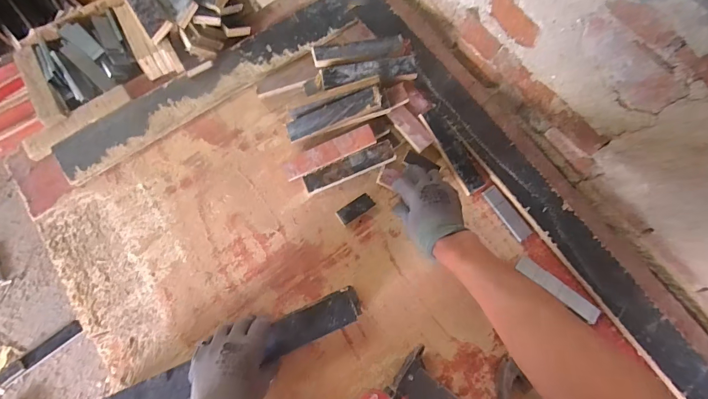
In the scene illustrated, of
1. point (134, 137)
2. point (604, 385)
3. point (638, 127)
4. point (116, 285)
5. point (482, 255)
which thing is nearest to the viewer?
point (604, 385)

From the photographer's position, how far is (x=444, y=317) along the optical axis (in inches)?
22.08

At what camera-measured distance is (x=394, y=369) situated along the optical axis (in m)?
0.53

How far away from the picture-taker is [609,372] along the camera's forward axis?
0.27 meters

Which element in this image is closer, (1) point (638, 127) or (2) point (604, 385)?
(2) point (604, 385)

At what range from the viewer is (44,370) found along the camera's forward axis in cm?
112.3

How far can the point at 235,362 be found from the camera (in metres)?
0.42

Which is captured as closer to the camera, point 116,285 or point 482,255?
point 482,255

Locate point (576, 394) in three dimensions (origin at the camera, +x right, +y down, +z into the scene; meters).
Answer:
(0.182, 0.159, 0.284)

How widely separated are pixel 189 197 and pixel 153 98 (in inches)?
8.06

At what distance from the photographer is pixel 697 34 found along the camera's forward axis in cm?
39.1

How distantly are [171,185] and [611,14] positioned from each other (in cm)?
70.7

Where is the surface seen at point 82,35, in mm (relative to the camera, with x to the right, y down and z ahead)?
(-525, -317, 673)

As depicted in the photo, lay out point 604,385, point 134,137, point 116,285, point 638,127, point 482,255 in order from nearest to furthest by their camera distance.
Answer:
point 604,385
point 482,255
point 638,127
point 116,285
point 134,137

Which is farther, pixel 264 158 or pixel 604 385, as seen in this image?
pixel 264 158

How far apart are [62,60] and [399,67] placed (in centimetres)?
61.2

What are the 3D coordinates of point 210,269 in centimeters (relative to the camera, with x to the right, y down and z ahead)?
(-23.4, 11.4, 56.6)

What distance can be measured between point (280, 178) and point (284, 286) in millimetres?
186

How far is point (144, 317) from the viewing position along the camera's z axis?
0.55 metres

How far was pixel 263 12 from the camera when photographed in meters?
0.71

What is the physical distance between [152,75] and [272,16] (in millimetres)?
261

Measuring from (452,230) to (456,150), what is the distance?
0.633 ft

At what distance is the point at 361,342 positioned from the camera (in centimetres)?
53.6
